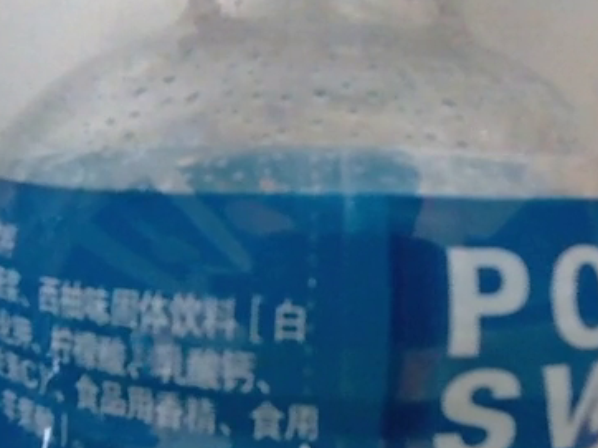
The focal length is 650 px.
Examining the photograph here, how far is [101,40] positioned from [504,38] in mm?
57

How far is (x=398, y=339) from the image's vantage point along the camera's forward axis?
5.2 cm

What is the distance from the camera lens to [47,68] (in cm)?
9.0

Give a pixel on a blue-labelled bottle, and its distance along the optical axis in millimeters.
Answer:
[289, 371], 50 millimeters

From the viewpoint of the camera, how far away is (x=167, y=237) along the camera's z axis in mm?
53

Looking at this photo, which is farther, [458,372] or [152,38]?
[152,38]

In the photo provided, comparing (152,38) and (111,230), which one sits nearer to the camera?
(111,230)

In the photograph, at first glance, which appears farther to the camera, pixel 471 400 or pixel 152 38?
pixel 152 38

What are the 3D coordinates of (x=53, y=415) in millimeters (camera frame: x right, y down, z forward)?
(-21, 16, 54)

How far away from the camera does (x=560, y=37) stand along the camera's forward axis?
9.8 centimetres

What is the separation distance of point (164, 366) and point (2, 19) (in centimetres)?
6.0

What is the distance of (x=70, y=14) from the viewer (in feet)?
0.291

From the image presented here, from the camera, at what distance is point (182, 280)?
2.03 inches

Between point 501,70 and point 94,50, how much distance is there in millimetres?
55

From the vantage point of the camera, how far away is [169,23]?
0.297 ft

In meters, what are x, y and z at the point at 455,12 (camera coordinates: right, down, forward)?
(0.021, -0.029, 0.093)

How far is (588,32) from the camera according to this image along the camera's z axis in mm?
98

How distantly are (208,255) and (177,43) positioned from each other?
0.040 m
